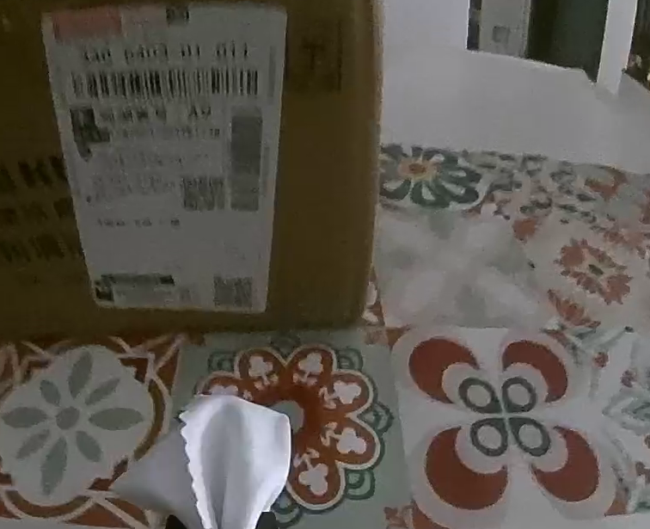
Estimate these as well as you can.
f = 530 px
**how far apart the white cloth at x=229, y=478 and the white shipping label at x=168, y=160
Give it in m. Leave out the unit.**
0.115

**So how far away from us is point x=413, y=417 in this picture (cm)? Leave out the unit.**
20.4

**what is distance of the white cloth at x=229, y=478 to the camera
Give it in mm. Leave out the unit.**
102

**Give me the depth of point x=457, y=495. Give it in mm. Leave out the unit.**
177

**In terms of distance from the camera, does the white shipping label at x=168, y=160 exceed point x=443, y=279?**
no

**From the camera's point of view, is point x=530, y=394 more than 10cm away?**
yes

